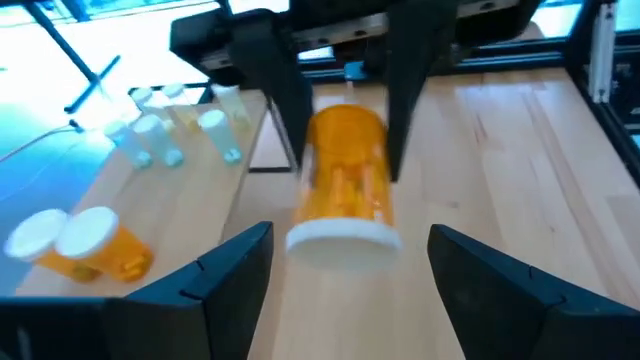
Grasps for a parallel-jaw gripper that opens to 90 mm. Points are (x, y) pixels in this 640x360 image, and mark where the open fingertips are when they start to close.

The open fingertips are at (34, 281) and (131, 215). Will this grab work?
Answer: Yes

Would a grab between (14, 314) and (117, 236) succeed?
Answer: No

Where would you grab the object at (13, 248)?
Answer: [[34, 283], [129, 214]]

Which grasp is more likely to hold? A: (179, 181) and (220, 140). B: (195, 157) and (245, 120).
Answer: B

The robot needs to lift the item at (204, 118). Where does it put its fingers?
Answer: [[203, 148], [243, 129]]

